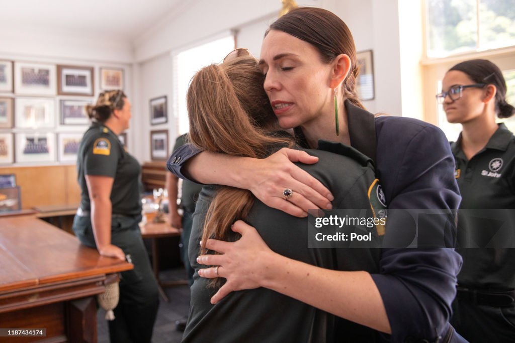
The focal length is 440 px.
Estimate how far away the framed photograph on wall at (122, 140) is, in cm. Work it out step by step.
Opposite edges: (125, 132), (125, 149)
True span ≈ 31.5 cm
Span in pixels = 149 − 132 = 17 px
Depth = focal length × true span / span in pixels = 440 × 31.5 / 17 = 815.3 cm
